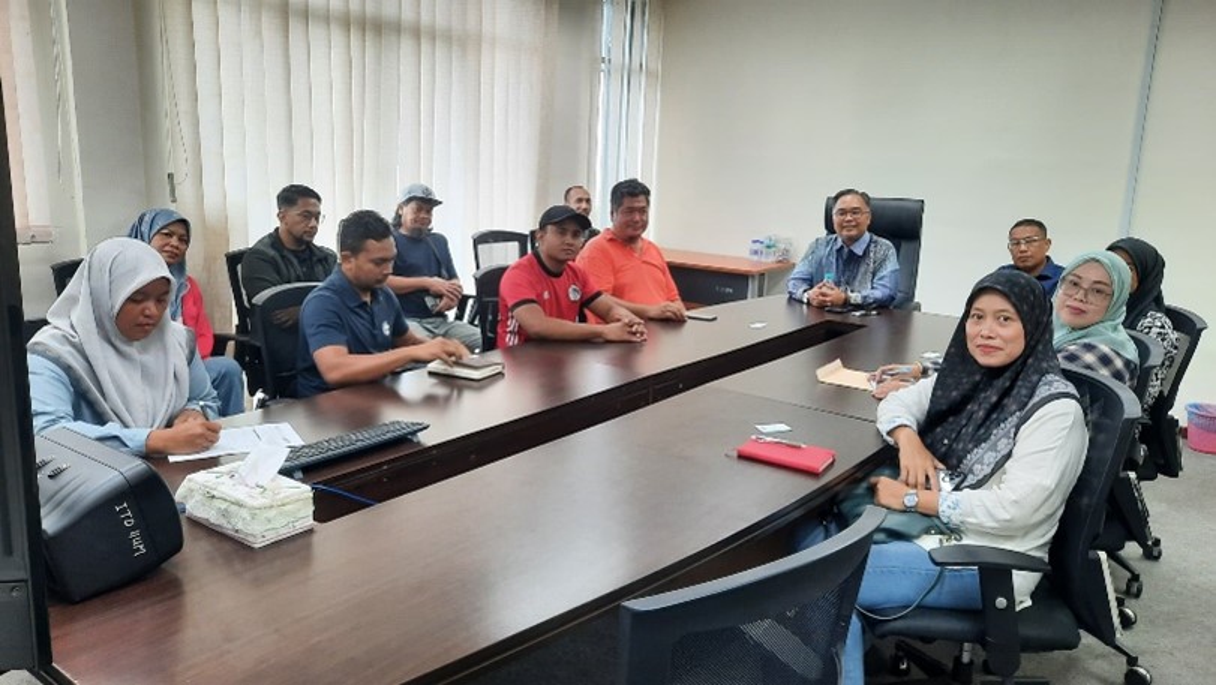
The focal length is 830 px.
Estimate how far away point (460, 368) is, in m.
2.48
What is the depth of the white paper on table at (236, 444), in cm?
182.8
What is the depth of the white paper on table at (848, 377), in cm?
271.5
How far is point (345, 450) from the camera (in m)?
1.79
